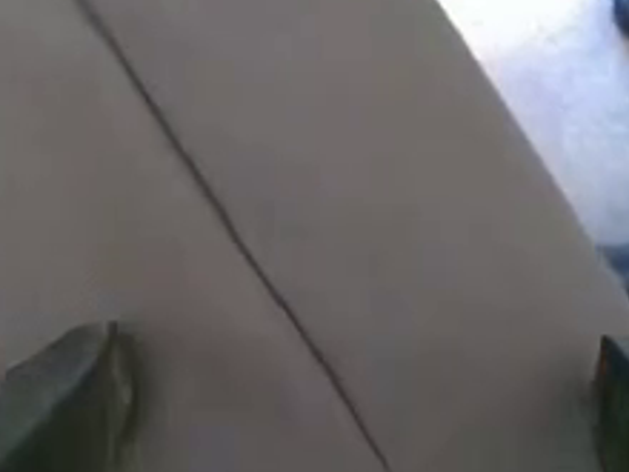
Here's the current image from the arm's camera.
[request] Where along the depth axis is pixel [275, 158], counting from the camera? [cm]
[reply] 11.2 centimeters
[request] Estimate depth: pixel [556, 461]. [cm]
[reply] 11.4 centimeters
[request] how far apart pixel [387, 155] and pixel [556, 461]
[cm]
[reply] 4.2 centimeters
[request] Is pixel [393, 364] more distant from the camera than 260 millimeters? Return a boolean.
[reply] false
